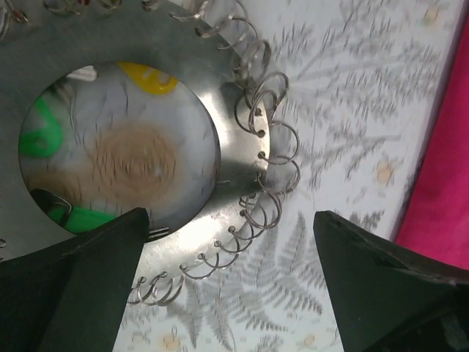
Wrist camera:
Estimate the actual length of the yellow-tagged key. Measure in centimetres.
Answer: Roughly 2.4 centimetres
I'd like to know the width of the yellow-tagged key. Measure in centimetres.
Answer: Roughly 1.0 centimetres
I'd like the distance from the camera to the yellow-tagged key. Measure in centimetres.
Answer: Roughly 13.0 centimetres
